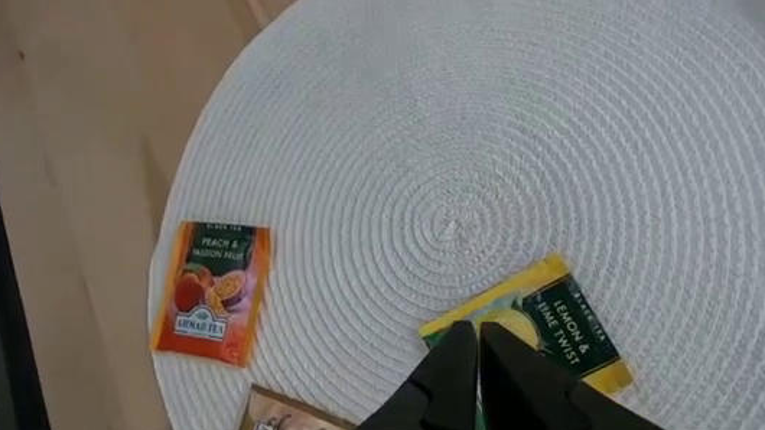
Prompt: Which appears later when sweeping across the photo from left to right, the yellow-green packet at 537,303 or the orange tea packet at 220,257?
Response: the yellow-green packet

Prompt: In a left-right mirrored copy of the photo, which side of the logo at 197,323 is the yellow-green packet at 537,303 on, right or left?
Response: left

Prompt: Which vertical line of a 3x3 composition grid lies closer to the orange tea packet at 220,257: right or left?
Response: left

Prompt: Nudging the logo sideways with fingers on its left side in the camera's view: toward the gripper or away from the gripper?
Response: toward the gripper

